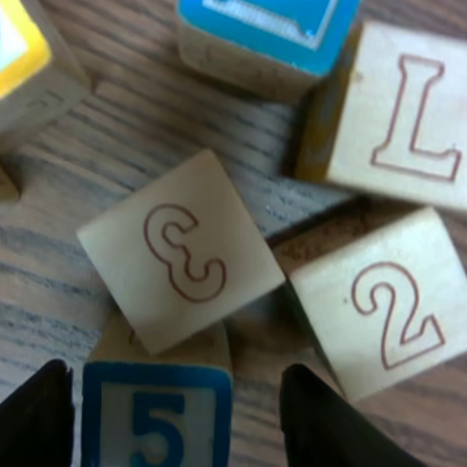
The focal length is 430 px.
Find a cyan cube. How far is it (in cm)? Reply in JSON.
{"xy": [263, 38], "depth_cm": 7.6}
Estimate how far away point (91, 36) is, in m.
0.105
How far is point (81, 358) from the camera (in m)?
0.116
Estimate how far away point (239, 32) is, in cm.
7.6
